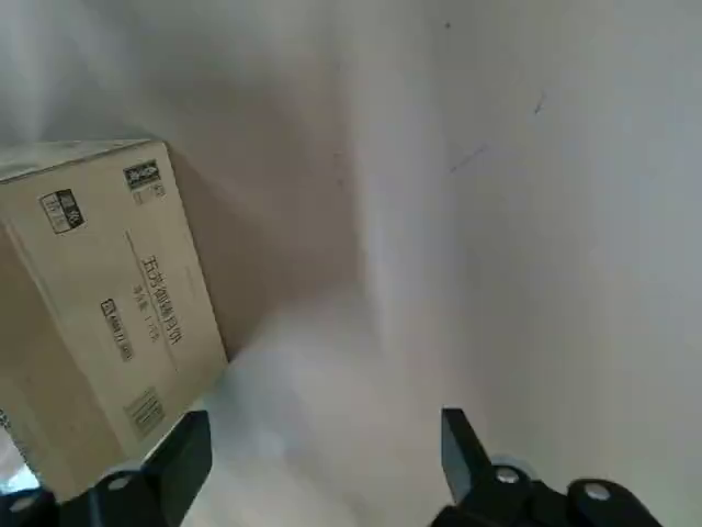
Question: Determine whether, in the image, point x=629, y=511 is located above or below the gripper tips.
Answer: In the image, point x=629, y=511 is below the gripper tips.

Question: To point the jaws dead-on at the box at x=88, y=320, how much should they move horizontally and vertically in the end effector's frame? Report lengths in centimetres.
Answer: To center the box at x=88, y=320 on the tool axis, the gripper moves 26.3 centimetres left and 3.3 centimetres down.

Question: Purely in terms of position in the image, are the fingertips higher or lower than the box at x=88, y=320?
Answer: The fingertips are lower in the image.

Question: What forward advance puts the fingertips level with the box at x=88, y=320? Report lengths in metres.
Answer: The approach depth from the fingertips to the box at x=88, y=320 is about 0.274 metres.

